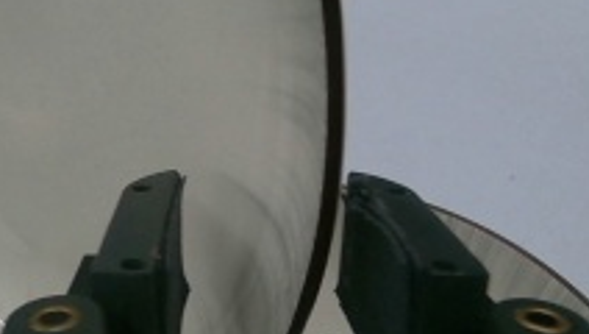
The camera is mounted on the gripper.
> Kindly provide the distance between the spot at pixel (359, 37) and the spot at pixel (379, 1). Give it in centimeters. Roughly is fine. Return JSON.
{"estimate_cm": 4}
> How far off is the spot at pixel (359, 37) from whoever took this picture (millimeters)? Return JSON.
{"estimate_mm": 341}
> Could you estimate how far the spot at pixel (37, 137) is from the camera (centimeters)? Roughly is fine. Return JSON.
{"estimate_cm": 15}
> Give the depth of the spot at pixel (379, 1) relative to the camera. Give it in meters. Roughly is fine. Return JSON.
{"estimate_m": 0.37}
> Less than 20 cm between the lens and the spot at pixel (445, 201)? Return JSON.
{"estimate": false}
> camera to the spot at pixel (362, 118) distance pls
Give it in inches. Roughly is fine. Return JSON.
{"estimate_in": 11}
